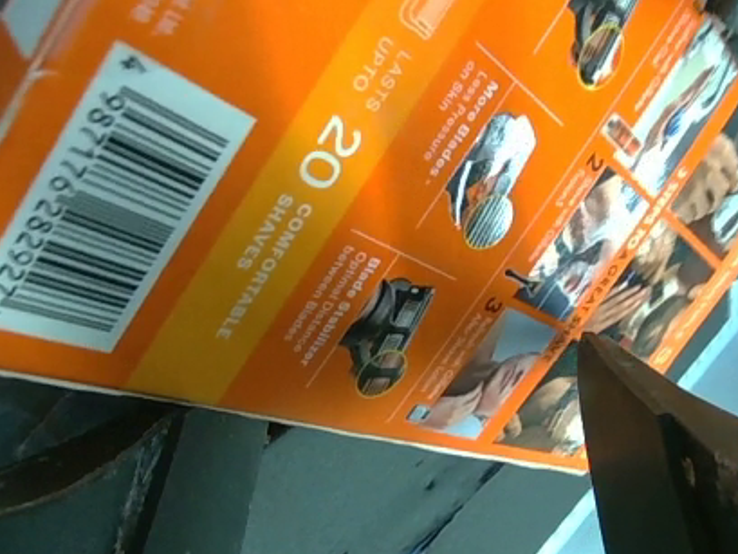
- depth reading for the spot at pixel column 221, row 181: 9.1 centimetres
- distance camera to the spot at pixel column 495, row 172: 11.3 centimetres
- the spot at pixel column 681, row 244 camera range: 15.5 centimetres
- the spot at pixel column 390, row 392 observed depth: 12.8 centimetres
- excess range of the spot at pixel column 428, row 403 relative to the spot at pixel column 435, row 199: 2.6 centimetres
- camera depth of the spot at pixel column 8, row 302: 8.4 centimetres
- real distance the spot at pixel column 221, row 181 to the spot at pixel column 428, row 403: 6.6 centimetres
